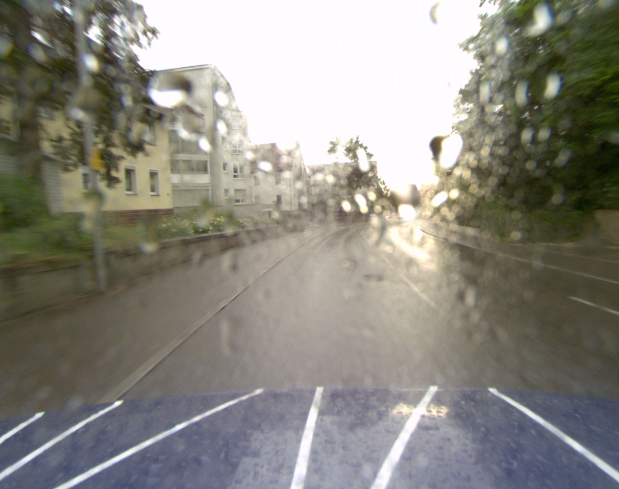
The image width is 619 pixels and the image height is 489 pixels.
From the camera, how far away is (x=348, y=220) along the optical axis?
52196 millimetres

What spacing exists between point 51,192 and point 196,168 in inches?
924

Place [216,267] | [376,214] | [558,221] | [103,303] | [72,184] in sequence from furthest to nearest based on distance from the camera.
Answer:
[376,214]
[72,184]
[558,221]
[216,267]
[103,303]

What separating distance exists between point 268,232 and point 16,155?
1436 cm

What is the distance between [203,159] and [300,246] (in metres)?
18.6

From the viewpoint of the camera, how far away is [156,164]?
1948 centimetres

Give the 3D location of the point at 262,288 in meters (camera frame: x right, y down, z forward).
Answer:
(-1.09, 1.01, 8.07)

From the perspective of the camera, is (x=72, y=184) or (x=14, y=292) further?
(x=72, y=184)

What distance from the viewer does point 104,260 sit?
6832mm

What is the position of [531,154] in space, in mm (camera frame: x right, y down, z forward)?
(9969, -4039, 14458)

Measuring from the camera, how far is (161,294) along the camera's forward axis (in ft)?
23.5

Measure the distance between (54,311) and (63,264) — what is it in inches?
29.4

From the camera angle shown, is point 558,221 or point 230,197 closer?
point 558,221

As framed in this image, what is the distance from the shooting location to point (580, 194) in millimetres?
12719

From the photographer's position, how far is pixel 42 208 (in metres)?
6.64

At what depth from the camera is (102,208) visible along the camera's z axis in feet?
51.7

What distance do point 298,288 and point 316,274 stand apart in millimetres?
1554

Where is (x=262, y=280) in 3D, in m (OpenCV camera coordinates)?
(-1.22, 0.91, 8.98)

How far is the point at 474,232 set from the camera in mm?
18850

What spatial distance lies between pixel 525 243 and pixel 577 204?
8.20ft

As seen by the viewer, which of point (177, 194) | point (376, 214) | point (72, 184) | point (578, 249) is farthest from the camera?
point (376, 214)

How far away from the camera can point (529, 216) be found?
1328 cm

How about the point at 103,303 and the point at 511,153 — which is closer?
the point at 103,303
